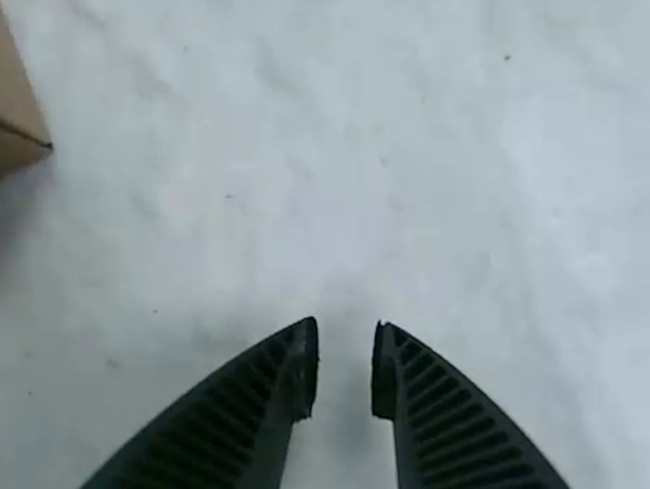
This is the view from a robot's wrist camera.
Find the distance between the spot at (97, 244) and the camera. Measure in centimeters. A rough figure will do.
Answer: 20 centimeters
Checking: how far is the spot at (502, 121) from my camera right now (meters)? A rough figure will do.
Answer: 0.20 meters
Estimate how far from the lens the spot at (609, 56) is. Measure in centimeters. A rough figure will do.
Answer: 20 centimeters
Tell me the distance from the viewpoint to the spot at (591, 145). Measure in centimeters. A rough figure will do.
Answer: 20 centimeters
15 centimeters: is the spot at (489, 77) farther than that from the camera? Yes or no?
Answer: yes
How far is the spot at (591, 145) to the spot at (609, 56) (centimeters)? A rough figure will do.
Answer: 3 centimeters
